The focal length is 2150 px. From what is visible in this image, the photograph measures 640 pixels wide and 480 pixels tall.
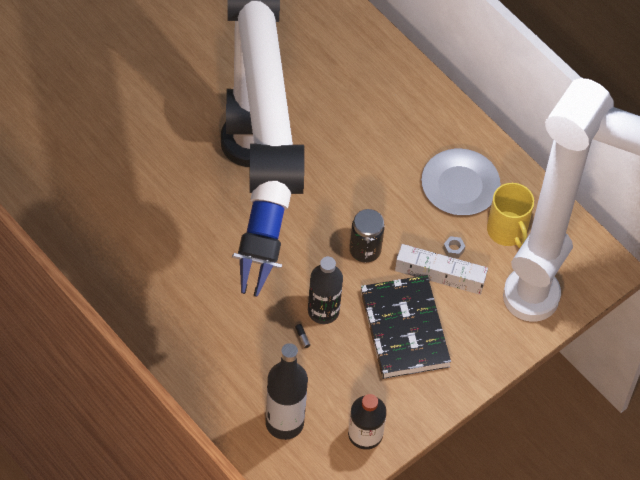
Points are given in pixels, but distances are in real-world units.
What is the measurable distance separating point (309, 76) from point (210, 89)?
21.6 centimetres

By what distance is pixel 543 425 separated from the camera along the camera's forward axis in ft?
16.45

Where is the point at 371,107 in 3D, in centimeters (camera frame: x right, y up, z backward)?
(11.0, 28.3, -459.4)

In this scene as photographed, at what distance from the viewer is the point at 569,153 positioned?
151.53 inches

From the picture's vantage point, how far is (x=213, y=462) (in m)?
3.61

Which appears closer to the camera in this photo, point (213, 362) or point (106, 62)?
point (213, 362)

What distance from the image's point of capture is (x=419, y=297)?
14.218ft

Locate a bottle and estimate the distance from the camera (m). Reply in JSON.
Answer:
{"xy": [367, 422], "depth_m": 4.093}

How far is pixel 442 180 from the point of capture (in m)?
4.50

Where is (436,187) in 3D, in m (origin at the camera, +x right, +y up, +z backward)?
(0.243, 0.110, -4.490)

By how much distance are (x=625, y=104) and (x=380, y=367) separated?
1.52 metres

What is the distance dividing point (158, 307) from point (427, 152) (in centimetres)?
67.5

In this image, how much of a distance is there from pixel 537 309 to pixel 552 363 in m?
0.81

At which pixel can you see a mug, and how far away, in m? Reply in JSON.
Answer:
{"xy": [510, 214], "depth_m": 4.467}

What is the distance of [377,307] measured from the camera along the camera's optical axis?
431.8cm

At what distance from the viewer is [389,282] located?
434.8 centimetres

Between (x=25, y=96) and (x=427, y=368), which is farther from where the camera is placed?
(x=25, y=96)

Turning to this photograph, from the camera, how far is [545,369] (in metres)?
5.09
